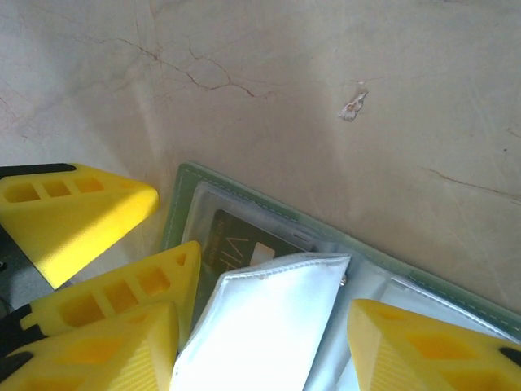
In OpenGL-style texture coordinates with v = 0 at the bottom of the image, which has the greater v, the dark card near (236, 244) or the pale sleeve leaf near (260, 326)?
The dark card.

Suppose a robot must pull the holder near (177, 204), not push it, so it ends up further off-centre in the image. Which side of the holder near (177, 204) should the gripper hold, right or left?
Left.

